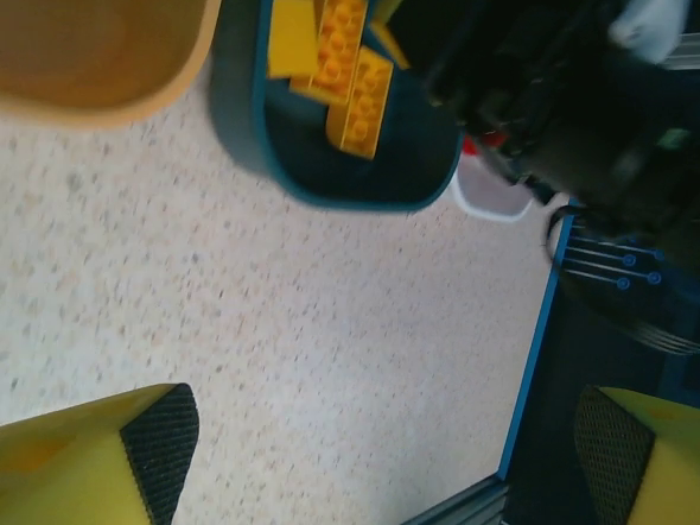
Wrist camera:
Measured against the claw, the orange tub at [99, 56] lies left.
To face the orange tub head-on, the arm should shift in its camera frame up.
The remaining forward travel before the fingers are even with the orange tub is 143 millimeters.
